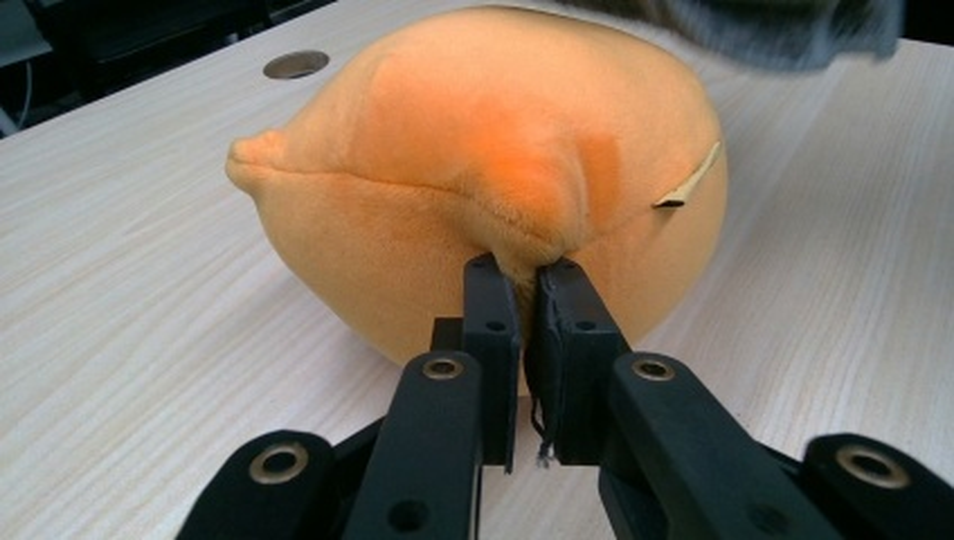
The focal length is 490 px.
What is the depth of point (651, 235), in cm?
11.1
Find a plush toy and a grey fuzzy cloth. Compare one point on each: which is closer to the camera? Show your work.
Plush toy: at (507, 136), depth ≈ 11.2 cm
Grey fuzzy cloth: at (779, 34), depth ≈ 16.1 cm
Depths: 11.2 < 16.1
Closer: plush toy
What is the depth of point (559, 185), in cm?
9.2
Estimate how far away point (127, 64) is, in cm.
108.0
